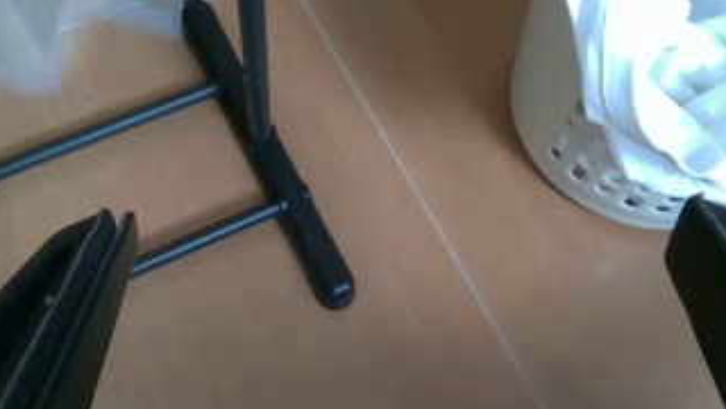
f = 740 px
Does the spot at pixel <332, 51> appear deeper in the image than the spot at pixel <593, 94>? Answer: yep
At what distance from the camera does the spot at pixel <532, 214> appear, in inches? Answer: 33.5 in
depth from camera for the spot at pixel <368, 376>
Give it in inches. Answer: 29.7 in
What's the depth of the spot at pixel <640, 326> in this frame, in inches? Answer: 31.7 in
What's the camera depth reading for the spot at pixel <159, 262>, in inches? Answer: 30.3 in
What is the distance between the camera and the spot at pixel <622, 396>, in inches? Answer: 30.4 in
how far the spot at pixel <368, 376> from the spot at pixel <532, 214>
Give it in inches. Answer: 10.5 in
